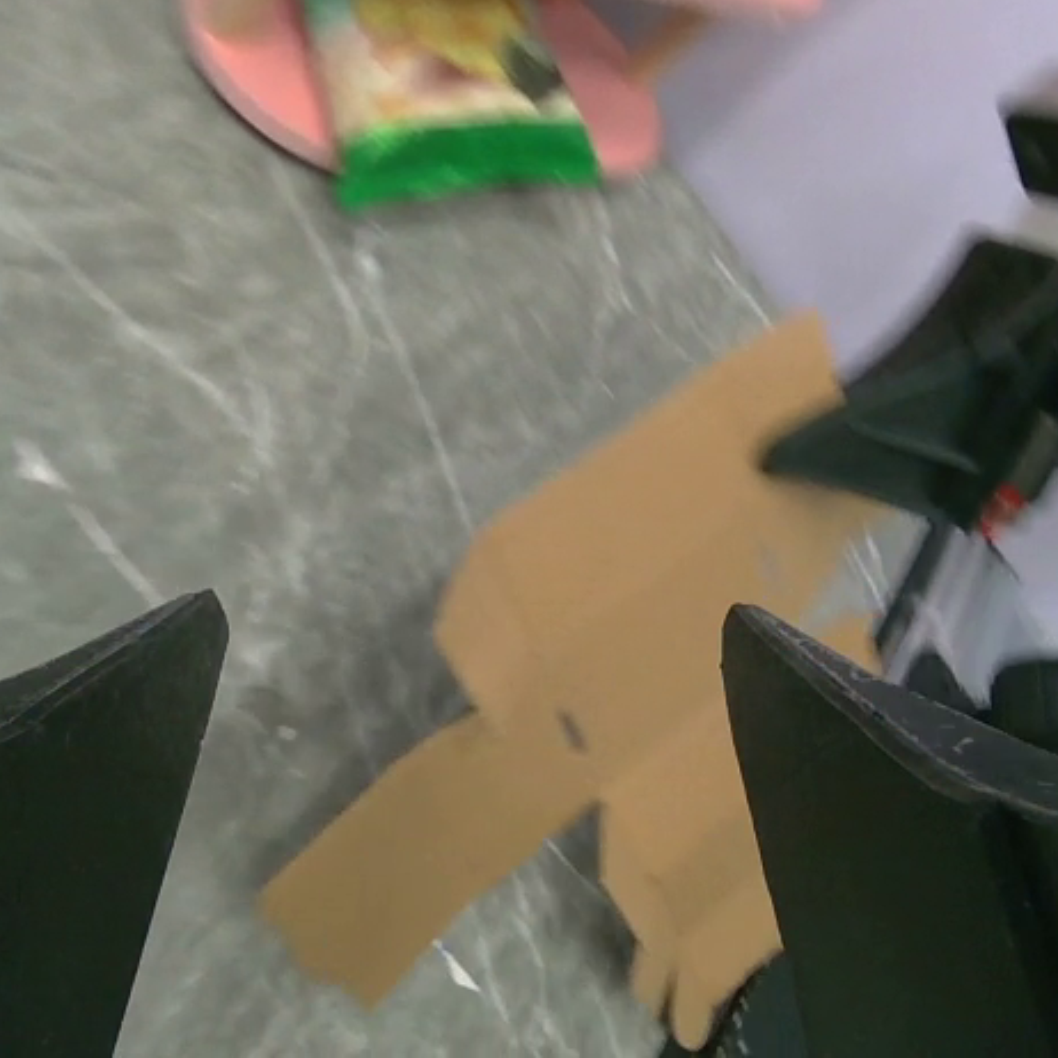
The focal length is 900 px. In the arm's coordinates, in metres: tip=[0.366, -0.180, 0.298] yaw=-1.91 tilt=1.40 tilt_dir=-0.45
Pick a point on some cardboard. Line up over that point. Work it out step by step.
Cardboard: at (585, 605)
Where the gripper would land: (119, 830)
Gap right in the image ~ 0.102 m
Gap up in the image ~ 0.059 m
Image right, in the arm's axes = (cos(yaw), sin(yaw)) = (cos(-1.91), sin(-1.91)) = (-0.333, -0.943)
Image up, in the arm's axes = (-sin(yaw), cos(yaw)) = (0.943, -0.333)
Move = gap right * image right + gap up * image up = 0.102 * (-0.333, -0.943) + 0.059 * (0.943, -0.333) = (0.022, -0.116) m
Goal = tip + move = (0.366, -0.180) + (0.022, -0.116) = (0.388, -0.296) m
Length of the move = sqrt(0.022**2 + (-0.116)**2) = 0.118 m
Lined up before the move (within 0.02 m)? 0.118 >= 0.02, so no
